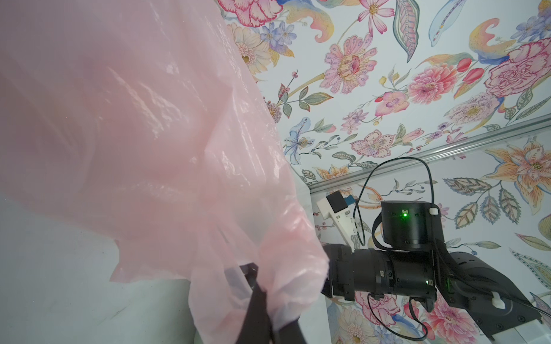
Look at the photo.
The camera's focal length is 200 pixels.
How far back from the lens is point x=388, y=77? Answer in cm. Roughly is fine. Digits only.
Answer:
55
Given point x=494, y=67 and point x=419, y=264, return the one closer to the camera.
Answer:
point x=419, y=264
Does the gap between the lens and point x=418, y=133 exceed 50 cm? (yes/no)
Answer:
Yes.
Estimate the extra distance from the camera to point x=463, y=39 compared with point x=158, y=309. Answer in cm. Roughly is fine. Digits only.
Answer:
26
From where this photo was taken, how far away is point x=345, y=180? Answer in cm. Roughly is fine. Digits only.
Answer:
92
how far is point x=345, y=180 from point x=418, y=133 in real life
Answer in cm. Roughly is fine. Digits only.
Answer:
32
